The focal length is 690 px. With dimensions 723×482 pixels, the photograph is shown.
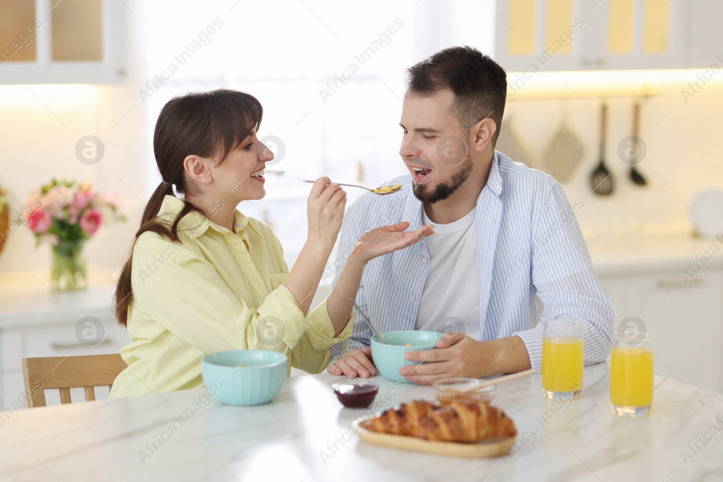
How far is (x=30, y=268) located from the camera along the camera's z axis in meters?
2.86

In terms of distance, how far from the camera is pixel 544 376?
48.7 inches

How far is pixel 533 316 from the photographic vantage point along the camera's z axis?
1833 millimetres

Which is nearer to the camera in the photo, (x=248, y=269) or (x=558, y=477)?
(x=558, y=477)

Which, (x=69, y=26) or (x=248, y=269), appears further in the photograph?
(x=69, y=26)

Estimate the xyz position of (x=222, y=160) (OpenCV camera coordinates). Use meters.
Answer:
(-0.32, -0.19, 1.59)

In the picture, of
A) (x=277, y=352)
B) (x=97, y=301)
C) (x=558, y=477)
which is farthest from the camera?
(x=97, y=301)

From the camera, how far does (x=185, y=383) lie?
140cm

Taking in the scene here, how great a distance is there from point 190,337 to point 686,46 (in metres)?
3.01

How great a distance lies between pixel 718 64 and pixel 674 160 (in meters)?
0.56

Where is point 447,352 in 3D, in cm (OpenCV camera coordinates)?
(17, 22, 133)

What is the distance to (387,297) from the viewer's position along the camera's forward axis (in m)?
1.80

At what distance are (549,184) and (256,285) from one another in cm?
79

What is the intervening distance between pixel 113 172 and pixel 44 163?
0.27m

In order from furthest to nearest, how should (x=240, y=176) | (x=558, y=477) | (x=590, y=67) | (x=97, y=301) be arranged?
(x=590, y=67) → (x=97, y=301) → (x=240, y=176) → (x=558, y=477)

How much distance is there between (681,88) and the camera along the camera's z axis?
372 centimetres

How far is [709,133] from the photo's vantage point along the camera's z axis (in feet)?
12.7

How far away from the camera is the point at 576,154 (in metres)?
3.62

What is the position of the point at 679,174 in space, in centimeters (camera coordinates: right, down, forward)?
(177, -37, 384)

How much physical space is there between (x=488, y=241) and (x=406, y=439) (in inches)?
33.5

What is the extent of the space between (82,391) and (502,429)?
7.39 ft

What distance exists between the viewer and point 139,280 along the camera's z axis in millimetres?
1389

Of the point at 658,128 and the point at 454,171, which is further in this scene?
the point at 658,128
